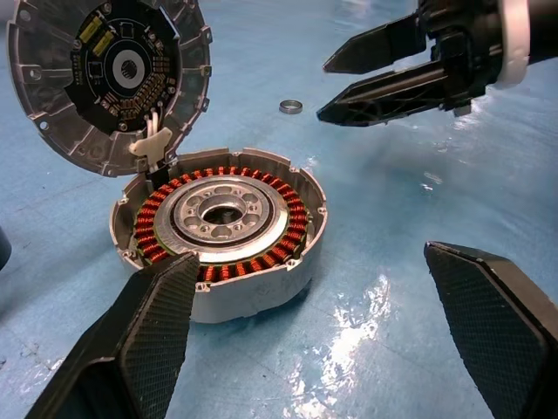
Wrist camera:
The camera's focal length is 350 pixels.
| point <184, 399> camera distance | 11.8 centimeters |
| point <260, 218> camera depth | 14.5 centimeters |
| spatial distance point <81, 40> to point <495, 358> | 14.9 centimeters |
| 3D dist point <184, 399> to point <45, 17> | 13.0 centimeters |
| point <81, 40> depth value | 11.4 centimeters |
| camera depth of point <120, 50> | 12.7 centimeters |
